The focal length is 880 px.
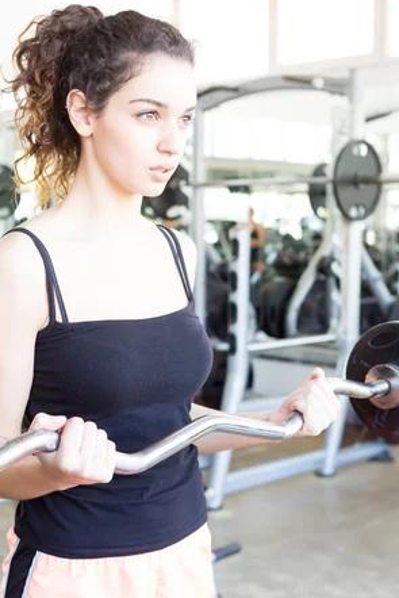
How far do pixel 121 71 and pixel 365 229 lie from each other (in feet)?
14.3

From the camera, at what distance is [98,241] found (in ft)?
3.26

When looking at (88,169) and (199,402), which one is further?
(199,402)

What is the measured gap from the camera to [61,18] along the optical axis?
3.35ft

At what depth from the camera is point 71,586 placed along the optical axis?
902mm

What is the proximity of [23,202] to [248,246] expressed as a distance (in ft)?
9.05

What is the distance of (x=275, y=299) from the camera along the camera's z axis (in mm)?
4301

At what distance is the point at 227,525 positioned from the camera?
10.4ft

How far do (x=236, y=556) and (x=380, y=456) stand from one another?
4.69ft

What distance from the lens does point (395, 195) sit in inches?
219

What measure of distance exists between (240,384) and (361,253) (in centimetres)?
118

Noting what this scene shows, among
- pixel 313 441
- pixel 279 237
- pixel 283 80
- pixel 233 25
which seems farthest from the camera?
pixel 233 25

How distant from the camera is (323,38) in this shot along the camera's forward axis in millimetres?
6129

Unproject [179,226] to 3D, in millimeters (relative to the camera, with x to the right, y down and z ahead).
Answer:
(-93, -330, 4034)

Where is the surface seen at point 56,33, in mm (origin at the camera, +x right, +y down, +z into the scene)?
(-165, -305, 1020)

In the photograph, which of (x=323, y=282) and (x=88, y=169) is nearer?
(x=88, y=169)

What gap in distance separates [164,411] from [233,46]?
20.2 ft

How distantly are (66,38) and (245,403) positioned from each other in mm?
2620

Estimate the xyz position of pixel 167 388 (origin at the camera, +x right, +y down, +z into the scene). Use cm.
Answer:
(-4, 10, 96)

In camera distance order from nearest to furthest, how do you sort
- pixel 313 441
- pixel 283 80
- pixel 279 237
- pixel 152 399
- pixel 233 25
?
pixel 152 399, pixel 283 80, pixel 313 441, pixel 279 237, pixel 233 25

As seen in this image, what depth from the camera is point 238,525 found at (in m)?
3.19

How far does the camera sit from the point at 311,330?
14.3 feet

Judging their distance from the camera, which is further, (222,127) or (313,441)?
(222,127)
